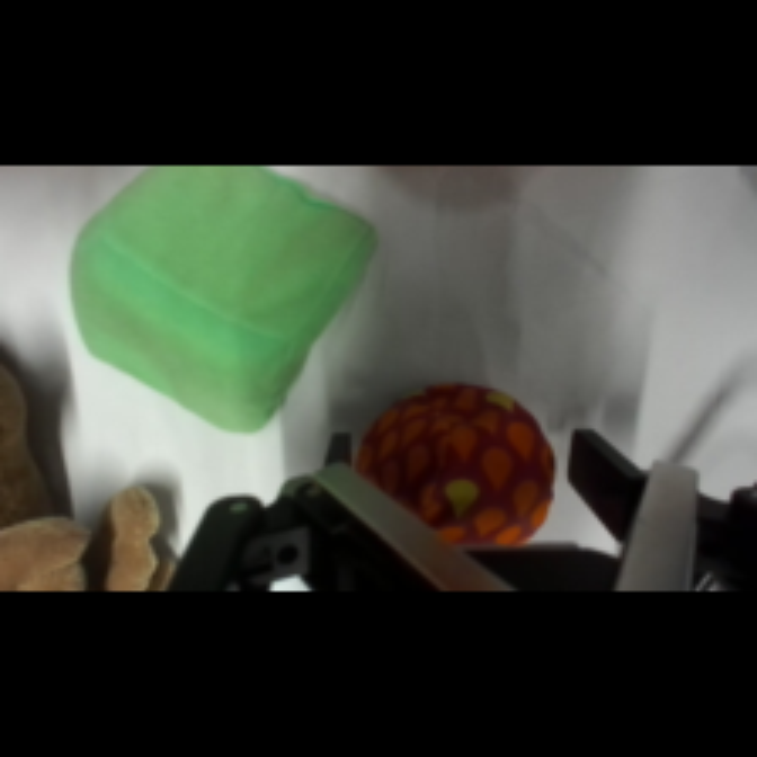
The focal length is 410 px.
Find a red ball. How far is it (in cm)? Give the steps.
Pixel: (457, 468)
Edge pixels: (396, 404), (542, 519)
Apparent span = sqrt((542 - 396)^2 + (519 - 404)^2) = 186 px
Physical span: about 6.6 cm
Depth = focal length * physical span / apparent span = 410 * 6.6 / 186 = 14.5 cm
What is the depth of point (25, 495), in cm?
16.8
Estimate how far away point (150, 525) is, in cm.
17.0
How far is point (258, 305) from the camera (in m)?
0.129
